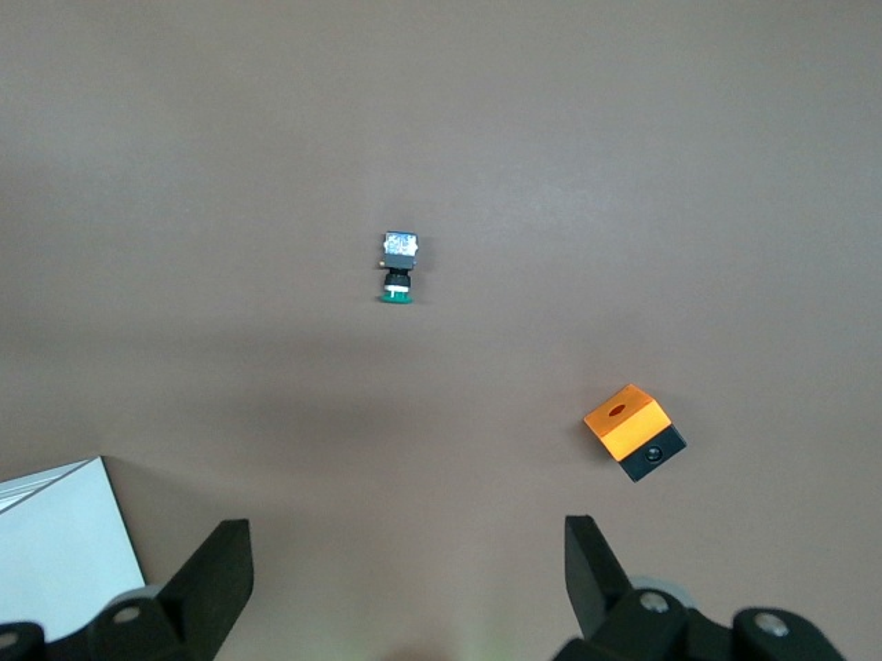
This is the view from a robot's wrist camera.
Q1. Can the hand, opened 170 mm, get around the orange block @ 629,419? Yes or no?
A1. Yes

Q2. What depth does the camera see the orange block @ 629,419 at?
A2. Depth: 22.5 in.

